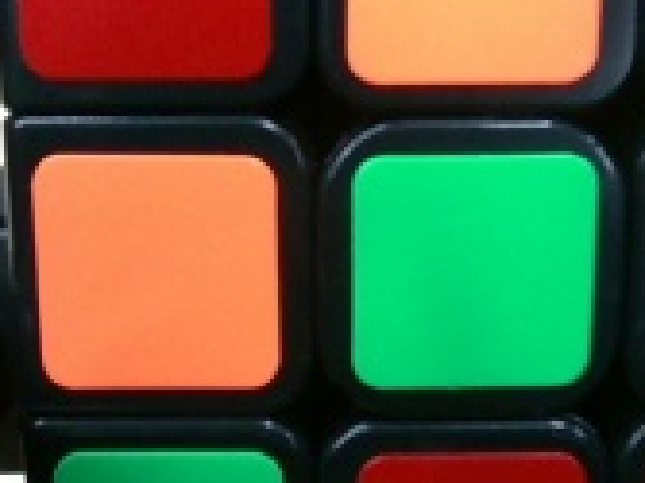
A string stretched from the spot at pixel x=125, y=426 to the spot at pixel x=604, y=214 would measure 4 cm.
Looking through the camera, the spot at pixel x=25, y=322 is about 7 cm away.
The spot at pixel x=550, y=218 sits 7 cm from the camera.
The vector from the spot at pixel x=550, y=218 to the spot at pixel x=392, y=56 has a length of 2 cm.
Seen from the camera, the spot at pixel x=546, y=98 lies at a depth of 6 cm.
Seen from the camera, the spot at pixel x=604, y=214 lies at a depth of 7 cm.
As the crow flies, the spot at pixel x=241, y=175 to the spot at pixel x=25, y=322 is 2 cm.
